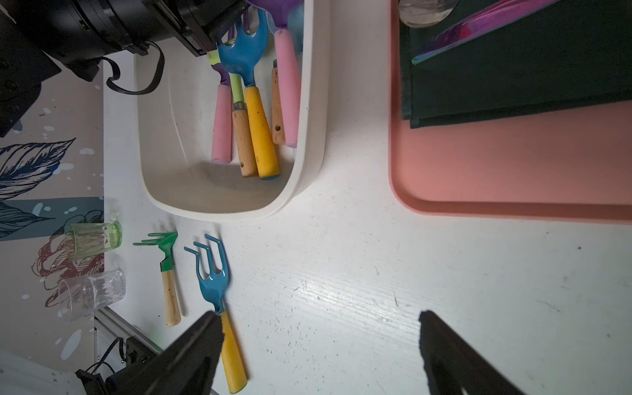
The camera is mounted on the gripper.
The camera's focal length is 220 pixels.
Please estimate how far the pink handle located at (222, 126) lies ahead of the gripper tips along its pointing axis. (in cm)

Roughly 25.6 cm.

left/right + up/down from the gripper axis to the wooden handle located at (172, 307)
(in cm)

25.4 cm to the left / 24.9 cm down.

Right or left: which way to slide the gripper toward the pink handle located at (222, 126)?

Left.

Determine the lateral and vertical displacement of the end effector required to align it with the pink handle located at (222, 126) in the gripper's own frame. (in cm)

13.5 cm to the left / 2.9 cm up.

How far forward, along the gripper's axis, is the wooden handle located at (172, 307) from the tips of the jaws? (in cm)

Roughly 20.0 cm.

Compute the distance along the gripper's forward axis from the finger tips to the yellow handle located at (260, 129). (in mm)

Roughly 205 mm.

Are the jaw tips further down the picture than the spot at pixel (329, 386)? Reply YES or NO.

NO.

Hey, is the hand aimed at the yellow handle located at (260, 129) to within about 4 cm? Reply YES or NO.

NO.

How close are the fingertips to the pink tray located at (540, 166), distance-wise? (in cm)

Roughly 19.6 cm.

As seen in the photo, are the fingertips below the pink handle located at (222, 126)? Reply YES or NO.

YES.

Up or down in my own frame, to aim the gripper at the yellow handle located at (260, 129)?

Up.

